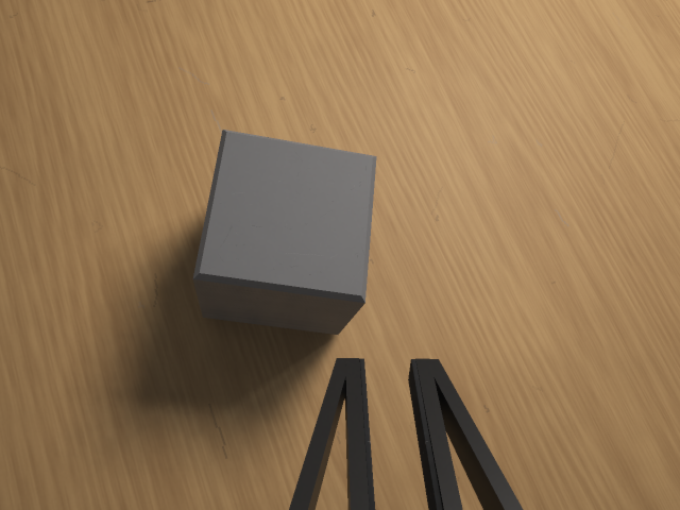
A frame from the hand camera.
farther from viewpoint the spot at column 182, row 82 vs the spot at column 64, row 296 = spot at column 182, row 82
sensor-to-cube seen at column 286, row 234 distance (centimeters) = 14.3
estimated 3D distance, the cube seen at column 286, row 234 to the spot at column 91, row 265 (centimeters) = 7.4
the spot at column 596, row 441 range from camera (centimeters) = 18.5
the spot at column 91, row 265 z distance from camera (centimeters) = 17.6
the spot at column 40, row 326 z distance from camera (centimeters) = 16.7
